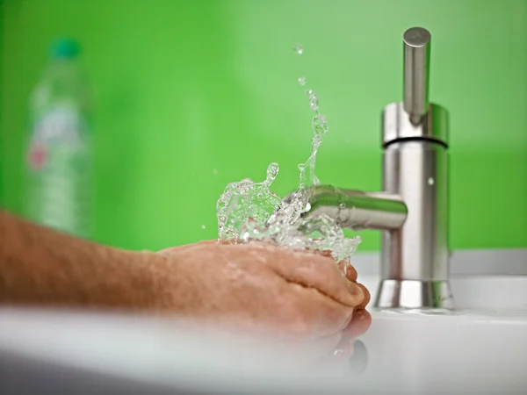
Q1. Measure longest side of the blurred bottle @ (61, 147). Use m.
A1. Around 0.216 meters

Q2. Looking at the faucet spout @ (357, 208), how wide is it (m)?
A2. Around 0.026 meters

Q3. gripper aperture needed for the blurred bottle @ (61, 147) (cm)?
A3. Around 7.1 centimeters

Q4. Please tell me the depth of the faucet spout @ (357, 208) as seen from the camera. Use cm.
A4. Around 59.4 centimeters

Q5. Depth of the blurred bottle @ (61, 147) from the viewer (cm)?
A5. Around 100.6 centimeters

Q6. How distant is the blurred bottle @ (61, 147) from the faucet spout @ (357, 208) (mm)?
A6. Around 505 millimeters

